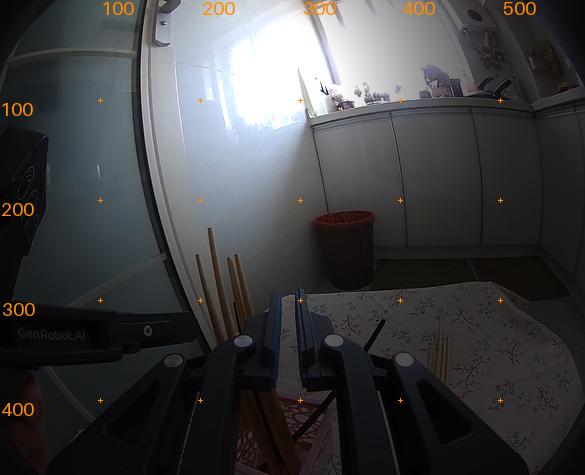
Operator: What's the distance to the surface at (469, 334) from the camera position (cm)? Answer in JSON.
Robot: {"value_cm": 23.4}
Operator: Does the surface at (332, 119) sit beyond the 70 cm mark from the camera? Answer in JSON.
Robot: {"value": true}
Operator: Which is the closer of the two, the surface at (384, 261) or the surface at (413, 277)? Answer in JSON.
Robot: {"value": "surface at (413, 277)"}
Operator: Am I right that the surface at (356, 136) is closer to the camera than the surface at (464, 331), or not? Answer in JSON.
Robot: {"value": false}
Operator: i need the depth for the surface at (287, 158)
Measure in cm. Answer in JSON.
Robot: {"value_cm": 83.5}
